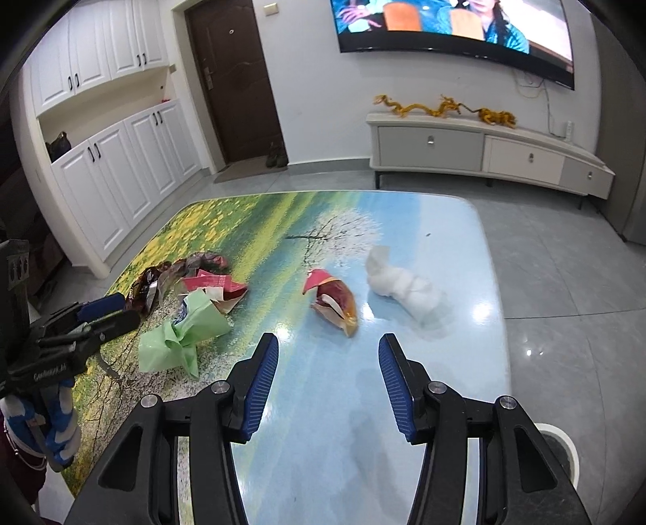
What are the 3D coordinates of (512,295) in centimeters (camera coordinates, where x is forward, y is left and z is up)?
(70.3, -64.8, -6.8)

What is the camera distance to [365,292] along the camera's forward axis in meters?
0.239

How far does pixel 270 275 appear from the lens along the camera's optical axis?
0.913ft

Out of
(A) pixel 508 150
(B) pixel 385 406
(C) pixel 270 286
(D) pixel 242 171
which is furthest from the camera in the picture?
(D) pixel 242 171

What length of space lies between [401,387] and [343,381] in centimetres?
10.7

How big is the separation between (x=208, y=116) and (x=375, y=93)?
69.54 inches

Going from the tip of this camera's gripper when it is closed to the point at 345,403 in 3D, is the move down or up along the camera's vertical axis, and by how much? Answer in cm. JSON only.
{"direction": "down", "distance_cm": 5.7}

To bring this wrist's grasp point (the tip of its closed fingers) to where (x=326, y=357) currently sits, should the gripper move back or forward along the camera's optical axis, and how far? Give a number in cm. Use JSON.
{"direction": "forward", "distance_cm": 6.8}

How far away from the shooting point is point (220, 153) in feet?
7.389

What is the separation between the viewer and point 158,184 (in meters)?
1.703

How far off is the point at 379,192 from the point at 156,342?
35.9 centimetres

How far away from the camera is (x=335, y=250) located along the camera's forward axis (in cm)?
28.9

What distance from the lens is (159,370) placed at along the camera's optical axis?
0.612 ft

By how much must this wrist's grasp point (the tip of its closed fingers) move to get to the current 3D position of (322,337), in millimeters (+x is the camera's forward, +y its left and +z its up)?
(82, 6, -17)

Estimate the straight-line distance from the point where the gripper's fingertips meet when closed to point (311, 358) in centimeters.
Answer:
7.8

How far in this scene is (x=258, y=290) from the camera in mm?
264

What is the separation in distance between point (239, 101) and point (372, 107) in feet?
4.661

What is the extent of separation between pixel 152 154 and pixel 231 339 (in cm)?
222.2

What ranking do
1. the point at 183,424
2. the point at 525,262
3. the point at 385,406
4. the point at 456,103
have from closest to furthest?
1. the point at 183,424
2. the point at 385,406
3. the point at 525,262
4. the point at 456,103

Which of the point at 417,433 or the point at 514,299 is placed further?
the point at 514,299

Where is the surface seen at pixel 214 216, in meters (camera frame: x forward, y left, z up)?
(0.415, 0.206, 0.108)

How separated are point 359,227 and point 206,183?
226.8 cm

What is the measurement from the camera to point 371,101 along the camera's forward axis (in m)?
1.213

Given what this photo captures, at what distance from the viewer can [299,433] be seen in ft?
0.505

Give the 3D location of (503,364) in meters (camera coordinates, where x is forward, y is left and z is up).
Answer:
(0.158, -0.144, -0.073)

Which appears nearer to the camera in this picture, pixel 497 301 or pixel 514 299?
pixel 497 301
